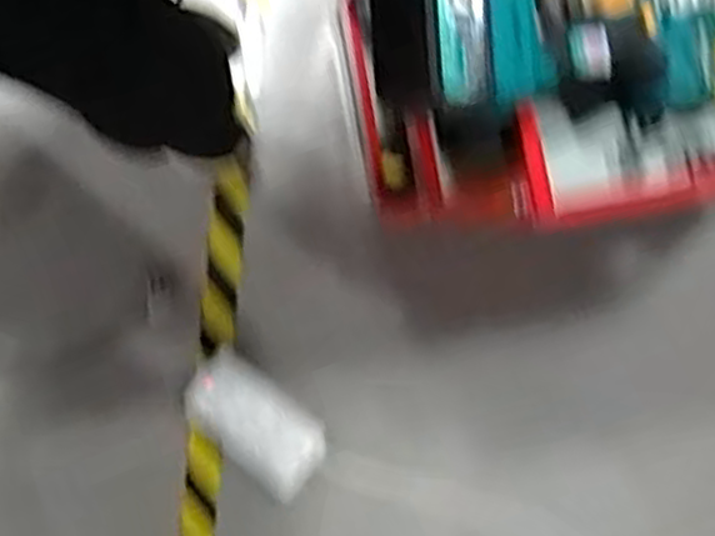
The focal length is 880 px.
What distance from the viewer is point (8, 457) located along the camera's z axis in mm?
1257

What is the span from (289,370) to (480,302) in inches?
11.82

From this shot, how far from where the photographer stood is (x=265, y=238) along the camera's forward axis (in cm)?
128.6

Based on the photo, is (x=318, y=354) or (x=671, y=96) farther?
(x=318, y=354)

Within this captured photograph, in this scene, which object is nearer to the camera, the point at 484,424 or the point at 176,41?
the point at 176,41

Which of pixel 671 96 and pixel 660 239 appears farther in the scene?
pixel 660 239

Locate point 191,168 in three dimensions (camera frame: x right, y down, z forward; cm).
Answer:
(-24.3, -14.6, 126.1)

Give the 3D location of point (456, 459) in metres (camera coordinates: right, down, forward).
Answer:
(0.140, 0.271, 1.343)

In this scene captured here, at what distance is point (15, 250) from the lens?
121.8 cm

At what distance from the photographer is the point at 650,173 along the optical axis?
66.8cm

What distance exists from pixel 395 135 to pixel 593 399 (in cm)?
50.8

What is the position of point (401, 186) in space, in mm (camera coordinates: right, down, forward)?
(57, -111, 1179)

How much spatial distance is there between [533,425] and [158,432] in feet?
1.786

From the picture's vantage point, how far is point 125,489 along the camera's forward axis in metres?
1.271

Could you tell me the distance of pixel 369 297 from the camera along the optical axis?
130.6cm

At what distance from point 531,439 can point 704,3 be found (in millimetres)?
850

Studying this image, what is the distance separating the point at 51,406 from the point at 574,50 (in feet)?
3.099

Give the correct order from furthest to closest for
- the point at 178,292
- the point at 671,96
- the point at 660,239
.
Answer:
1. the point at 660,239
2. the point at 178,292
3. the point at 671,96

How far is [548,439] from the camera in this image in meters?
1.358

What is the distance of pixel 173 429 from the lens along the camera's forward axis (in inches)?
50.10

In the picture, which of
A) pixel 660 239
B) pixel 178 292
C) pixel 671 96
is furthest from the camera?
pixel 660 239

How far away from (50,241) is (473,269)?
2.016 feet

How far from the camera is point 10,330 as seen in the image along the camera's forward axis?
1.235m
